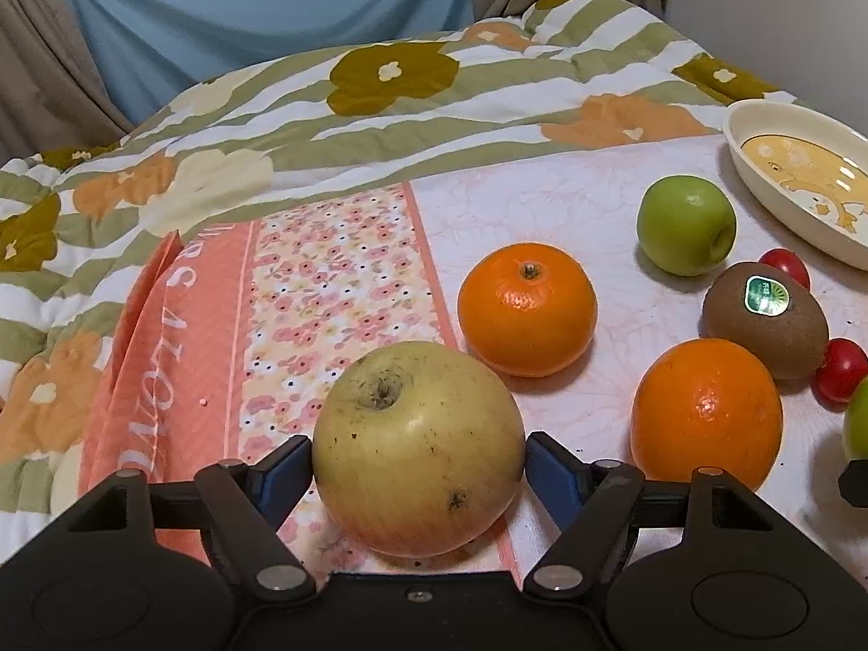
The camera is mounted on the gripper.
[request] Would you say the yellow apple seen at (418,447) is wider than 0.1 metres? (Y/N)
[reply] N.
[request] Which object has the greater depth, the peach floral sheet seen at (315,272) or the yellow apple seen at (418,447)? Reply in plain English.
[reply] My answer is the peach floral sheet.
